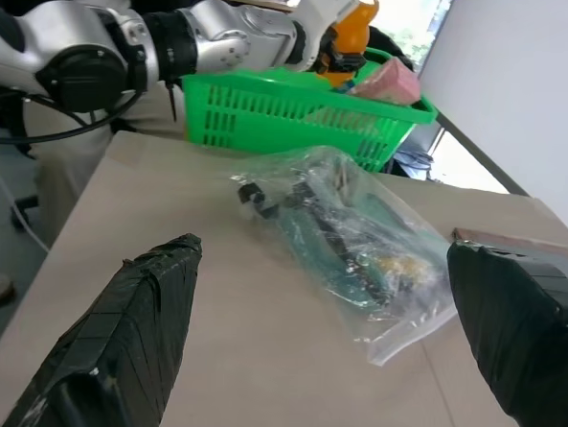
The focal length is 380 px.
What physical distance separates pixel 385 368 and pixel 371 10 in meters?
0.382

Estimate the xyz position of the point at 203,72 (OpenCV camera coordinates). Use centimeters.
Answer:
(-7.4, -13.1, 35.3)

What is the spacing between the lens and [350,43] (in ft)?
1.512

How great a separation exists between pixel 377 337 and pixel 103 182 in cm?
36.4

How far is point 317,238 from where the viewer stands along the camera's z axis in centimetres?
37.7

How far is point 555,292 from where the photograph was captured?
6.6 centimetres

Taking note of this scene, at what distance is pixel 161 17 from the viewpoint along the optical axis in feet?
1.054

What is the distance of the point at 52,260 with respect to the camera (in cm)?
36.0

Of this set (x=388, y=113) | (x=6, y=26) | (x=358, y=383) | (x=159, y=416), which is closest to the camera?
(x=159, y=416)

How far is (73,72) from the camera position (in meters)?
0.276

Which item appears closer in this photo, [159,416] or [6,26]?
[159,416]

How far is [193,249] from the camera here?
9.5cm

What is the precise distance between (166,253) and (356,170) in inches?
16.10

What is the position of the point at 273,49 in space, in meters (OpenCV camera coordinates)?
(-0.010, -0.162, 0.376)

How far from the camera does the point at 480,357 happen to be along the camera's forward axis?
83mm

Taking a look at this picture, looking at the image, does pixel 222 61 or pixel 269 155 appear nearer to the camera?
pixel 222 61

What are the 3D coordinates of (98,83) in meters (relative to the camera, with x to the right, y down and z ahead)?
(-0.142, -0.099, 0.289)

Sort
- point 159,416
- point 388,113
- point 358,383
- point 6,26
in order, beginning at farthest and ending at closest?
point 388,113 → point 358,383 → point 6,26 → point 159,416

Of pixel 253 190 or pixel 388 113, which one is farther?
pixel 388 113

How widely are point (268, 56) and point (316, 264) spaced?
0.213 meters

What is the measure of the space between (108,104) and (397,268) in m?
0.287

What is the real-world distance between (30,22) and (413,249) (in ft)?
1.209

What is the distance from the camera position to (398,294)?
1.123ft
